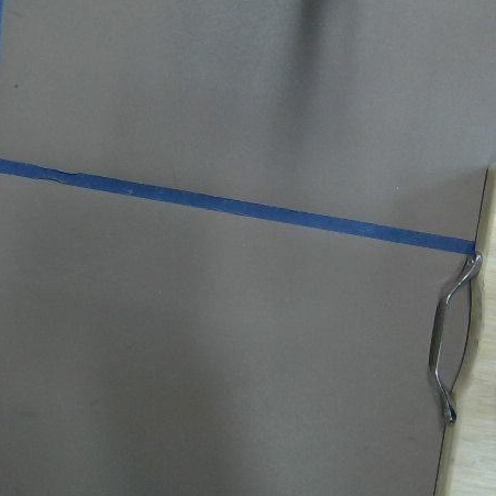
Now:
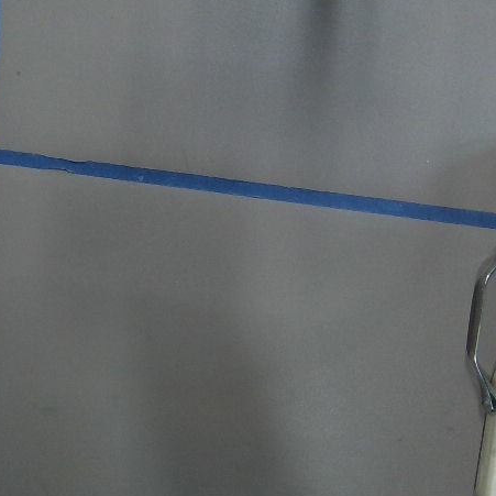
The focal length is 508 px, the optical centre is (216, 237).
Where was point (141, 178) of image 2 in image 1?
[130, 192]
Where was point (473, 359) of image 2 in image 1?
[434, 372]
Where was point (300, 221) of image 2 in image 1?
[279, 238]
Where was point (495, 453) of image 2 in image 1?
[453, 462]
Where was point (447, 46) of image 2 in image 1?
[416, 85]
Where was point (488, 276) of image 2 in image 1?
[450, 296]
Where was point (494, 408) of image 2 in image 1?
[453, 419]
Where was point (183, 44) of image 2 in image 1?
[175, 68]
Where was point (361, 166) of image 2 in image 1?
[336, 190]
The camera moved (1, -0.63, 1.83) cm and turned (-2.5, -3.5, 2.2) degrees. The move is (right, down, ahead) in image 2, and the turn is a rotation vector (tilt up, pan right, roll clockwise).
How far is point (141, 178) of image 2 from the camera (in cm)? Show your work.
In image 1: (130, 192)
Lens distortion: small
With the camera's turn undone = (130, 192) rotated by (2.5, 3.5, -2.2) degrees = (159, 173)
Shift in x = 159 − 141 = 18 px
Pixels from centre = 159 − 216 = -57 px
Depth = (focal length × move right − pixels from centre × move ahead) ÷ shift = (508 × 1 − (-57) × 1.83) ÷ 18 = (508 − (-104.31)) ÷ 18 = 612.31 ÷ 18 = 34.0 cm
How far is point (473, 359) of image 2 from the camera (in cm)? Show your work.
In image 1: (434, 372)
Lens distortion: small
With the camera's turn undone = (434, 372) rotated by (2.5, 3.5, -2.2) degrees = (474, 343)
Shift in y = 343 − 359 = -16 px
Pixels from centre = 343 − 237 = 106 px
Depth = (focal length × move down − pixels from centre × move ahead) ÷ shift = (508 × (-0.63) − 106 × 1.83) ÷ (-16) = (-320.04 − 193.98) ÷ (-16) = -514.02 ÷ (-16) = 32.1 cm
